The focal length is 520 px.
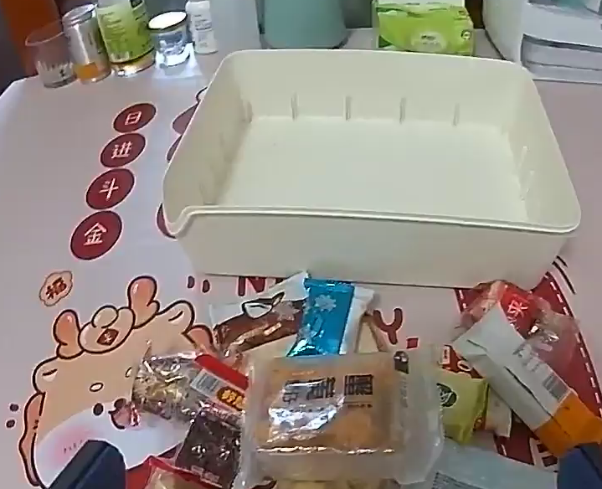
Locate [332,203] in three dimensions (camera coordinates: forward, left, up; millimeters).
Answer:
(472, -29, 37)

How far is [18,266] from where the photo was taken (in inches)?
18.08

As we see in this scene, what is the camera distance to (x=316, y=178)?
49.7 cm

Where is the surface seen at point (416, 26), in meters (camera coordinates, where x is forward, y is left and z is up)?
(0.614, -0.144, 0.286)

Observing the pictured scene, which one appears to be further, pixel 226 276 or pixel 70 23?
pixel 70 23

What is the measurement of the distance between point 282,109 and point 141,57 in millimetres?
271

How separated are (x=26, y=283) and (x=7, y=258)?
51 millimetres

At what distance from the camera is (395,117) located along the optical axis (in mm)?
546

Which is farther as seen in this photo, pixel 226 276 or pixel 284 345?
pixel 226 276

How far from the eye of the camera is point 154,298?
41.7 cm

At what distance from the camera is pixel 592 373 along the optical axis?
13.22 inches

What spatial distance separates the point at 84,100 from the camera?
0.659 meters

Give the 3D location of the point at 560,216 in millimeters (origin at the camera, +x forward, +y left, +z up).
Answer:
(361, -198, 25)

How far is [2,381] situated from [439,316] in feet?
1.198

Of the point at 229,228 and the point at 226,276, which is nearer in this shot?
the point at 229,228

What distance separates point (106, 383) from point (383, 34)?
20.53 inches

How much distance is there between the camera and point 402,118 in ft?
1.785

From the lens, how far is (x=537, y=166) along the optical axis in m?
0.423

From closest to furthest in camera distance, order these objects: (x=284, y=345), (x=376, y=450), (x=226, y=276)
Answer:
1. (x=376, y=450)
2. (x=284, y=345)
3. (x=226, y=276)

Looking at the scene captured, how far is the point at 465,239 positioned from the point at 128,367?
10.52 inches

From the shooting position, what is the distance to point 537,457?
29.9cm

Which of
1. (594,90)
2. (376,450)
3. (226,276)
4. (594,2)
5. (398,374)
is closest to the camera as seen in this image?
(376,450)

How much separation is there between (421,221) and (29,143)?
529 mm
